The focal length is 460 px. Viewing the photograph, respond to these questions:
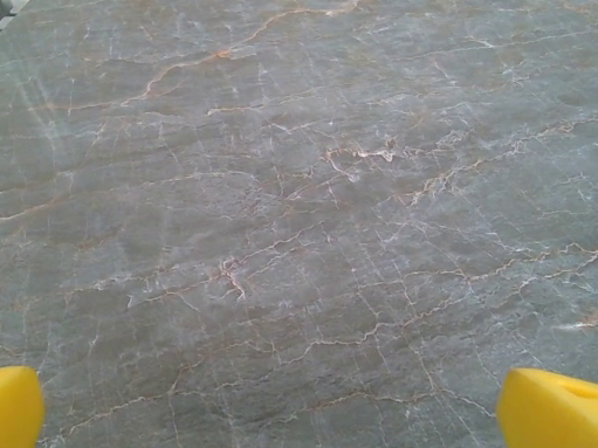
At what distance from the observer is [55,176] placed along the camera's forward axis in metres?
0.246

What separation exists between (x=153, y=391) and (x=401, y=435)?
0.299 ft

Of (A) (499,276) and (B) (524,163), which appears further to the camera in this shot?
(B) (524,163)

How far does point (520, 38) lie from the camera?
0.328 m

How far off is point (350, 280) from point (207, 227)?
73 mm

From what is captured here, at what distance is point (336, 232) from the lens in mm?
219

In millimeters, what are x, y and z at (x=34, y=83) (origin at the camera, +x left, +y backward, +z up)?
(185, -305, 98)

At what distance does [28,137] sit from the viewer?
0.267m

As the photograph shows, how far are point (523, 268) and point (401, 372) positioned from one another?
0.245 ft

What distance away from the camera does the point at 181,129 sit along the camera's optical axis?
0.270 meters

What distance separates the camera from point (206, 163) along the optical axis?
9.86 inches

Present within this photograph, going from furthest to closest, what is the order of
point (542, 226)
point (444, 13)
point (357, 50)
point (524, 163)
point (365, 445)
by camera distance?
point (444, 13), point (357, 50), point (524, 163), point (542, 226), point (365, 445)

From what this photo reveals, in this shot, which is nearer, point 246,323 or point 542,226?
point 246,323

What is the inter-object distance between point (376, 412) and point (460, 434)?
0.094ft

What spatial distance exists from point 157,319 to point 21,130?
6.73 inches

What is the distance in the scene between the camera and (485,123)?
0.268 metres

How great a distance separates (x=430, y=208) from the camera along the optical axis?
0.228 m

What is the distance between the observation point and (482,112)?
27.5 centimetres

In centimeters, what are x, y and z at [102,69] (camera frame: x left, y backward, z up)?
(13.9, -31.5, 11.0)

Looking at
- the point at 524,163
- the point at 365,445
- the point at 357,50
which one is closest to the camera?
the point at 365,445

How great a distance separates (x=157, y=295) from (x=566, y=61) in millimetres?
292

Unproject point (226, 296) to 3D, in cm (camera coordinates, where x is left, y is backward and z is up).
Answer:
(3.1, -19.7, -3.1)
